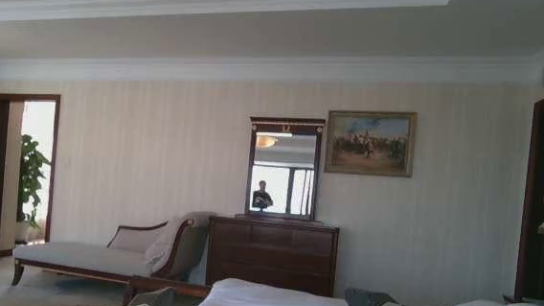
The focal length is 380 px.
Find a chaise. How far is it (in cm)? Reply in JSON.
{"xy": [100, 257], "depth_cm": 353.8}
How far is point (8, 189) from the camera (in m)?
4.764
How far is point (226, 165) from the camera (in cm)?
389.6
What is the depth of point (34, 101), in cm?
445.5
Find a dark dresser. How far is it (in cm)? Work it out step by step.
Location: (273, 253)
Endpoints: (208, 247), (336, 260)
Size in pixels = √((336 - 208)² + (260 - 247)²) = 129 px
Actual size ≈ 113.1 cm
Depth = focal length × actual size / size in pixels = 380 × 113.1 / 129 = 333.2 cm
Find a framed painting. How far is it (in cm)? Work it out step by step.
Location: (370, 143)
Endpoints: (327, 140), (412, 145)
Size in pixels = √((412 - 327)² + (145 - 140)²) = 85 px
Actual size ≈ 77.3 cm
Depth = focal length × actual size / size in pixels = 380 × 77.3 / 85 = 345.6 cm
